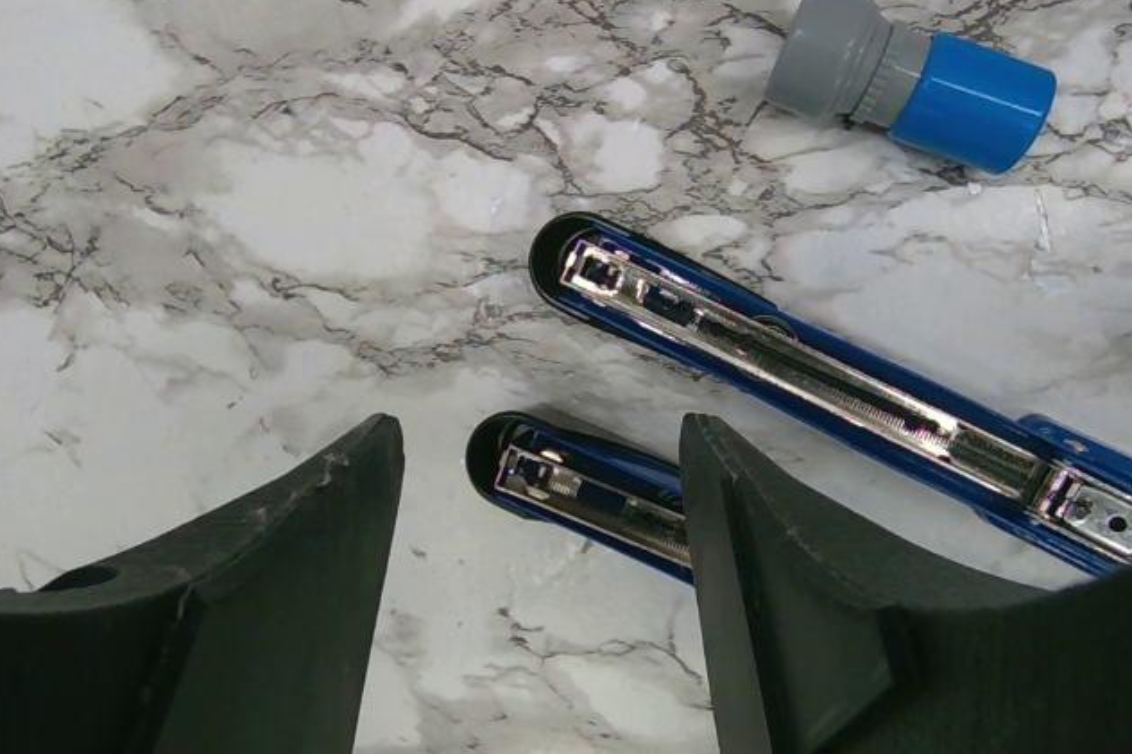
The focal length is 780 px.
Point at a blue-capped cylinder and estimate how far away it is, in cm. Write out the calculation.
Pixel: (957, 99)
Edge pixels: (786, 35), (1036, 135)
Size in pixels = √((1036 − 786)² + (135 − 35)²) = 269 px
Real size ≈ 6.4 cm
Distance = focal length × real size ÷ size in pixels = 780 × 6.4 ÷ 269 = 18.6 cm
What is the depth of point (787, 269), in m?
0.220
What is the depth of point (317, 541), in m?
0.098
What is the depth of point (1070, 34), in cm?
20.3
